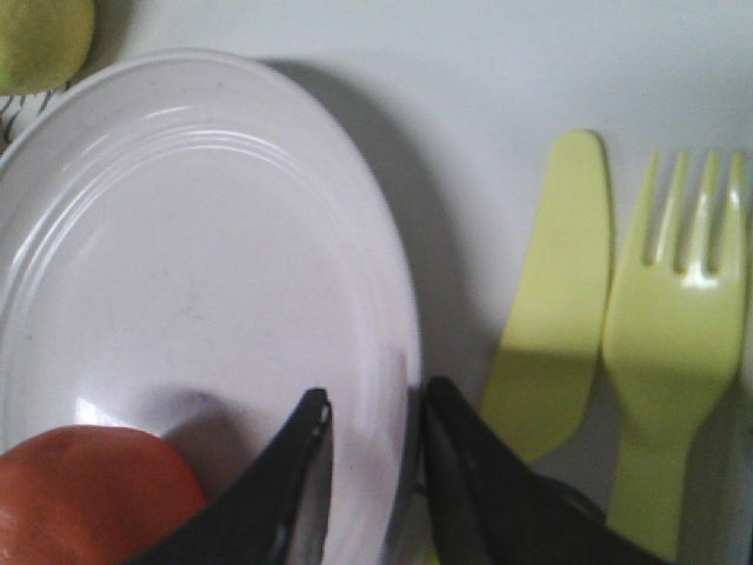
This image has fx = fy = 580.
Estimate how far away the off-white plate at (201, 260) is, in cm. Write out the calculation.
Real size ≈ 12.8 cm
Opposite edges: (210, 52), (210, 492)
Size in pixels = 492 - 52 = 440 px
Distance from the camera = focal length × real size / size in pixels = 580 × 12.8 / 440 = 16.9 cm
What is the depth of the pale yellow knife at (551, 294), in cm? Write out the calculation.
Real size ≈ 2.0 cm
Opposite edges: (519, 285), (605, 309)
Size in pixels = √((605 - 519)² + (309 - 285)²) = 89 px
Distance from the camera = focal length × real size / size in pixels = 580 × 2.0 / 89 = 13.0 cm
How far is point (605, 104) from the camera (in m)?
0.142
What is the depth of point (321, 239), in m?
0.165
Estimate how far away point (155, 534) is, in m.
0.132
